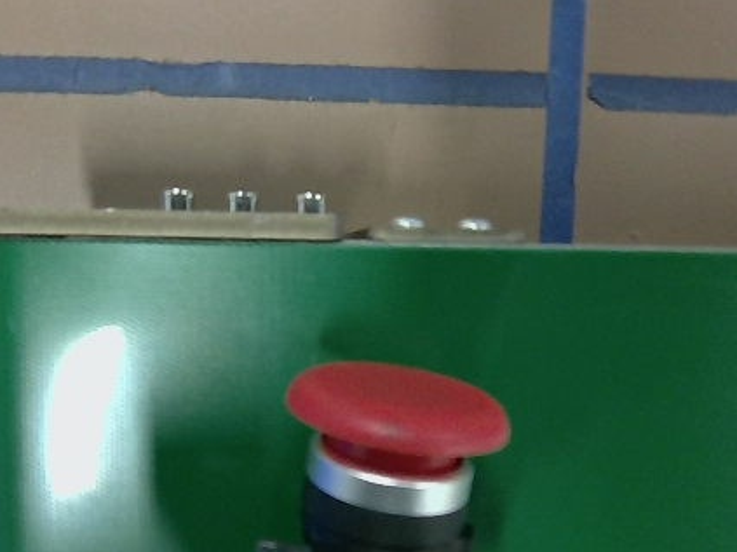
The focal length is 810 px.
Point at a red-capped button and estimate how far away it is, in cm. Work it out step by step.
Position in the image: (368, 408)
Endpoints: (287, 396), (508, 437)
Apparent size = √((508 - 287)² + (437 - 396)²) = 225 px
Physical size ≈ 3.9 cm
Distance = focal length · physical size / apparent size = 810 · 3.9 / 225 = 14.0 cm
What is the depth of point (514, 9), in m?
0.234
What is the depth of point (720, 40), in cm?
23.8
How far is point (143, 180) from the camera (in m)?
0.236
